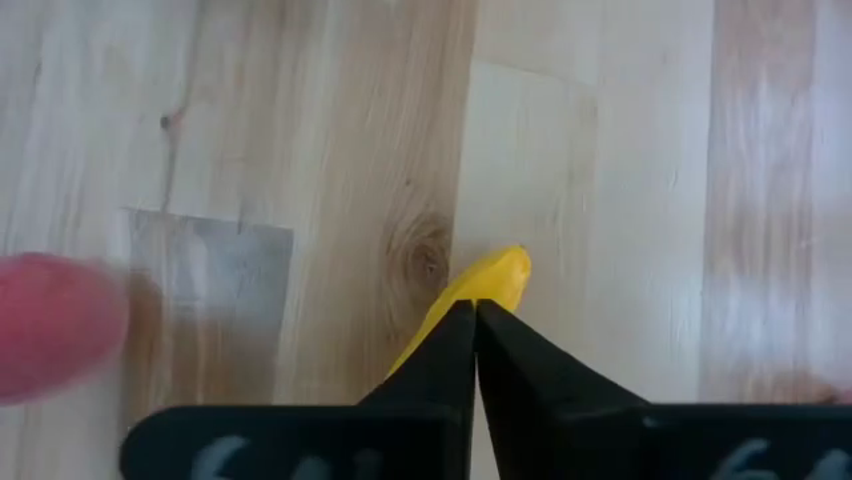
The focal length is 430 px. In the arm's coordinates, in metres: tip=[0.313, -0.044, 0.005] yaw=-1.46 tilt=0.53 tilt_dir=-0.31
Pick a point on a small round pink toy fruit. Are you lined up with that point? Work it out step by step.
Small round pink toy fruit: pixel (63, 300)
Where the gripper would land: (454, 317)
Gap right in the picture ≈ -0.087 m
Gap up in the picture ≈ 0.005 m
Picture right, in the arm's axes = (cos(yaw), sin(yaw)) = (cos(-1.46), sin(-1.46)) = (0.111, -0.994)
Picture up, in the arm's axes = (-sin(yaw), cos(yaw)) = (0.994, 0.111)
Move = gap right × picture right + gap up × picture up = -0.087 × (0.111, -0.994) + 0.005 × (0.994, 0.111) = (-0.005, 0.087) m
Target = tip + move = (0.313, -0.044) + (-0.005, 0.087) = (0.308, 0.043) m
Length of the move = √((-0.005)² + 0.087²) = 0.087 m
Lined up (within 0.02 m)? 0.087 ≥ 0.02, so no
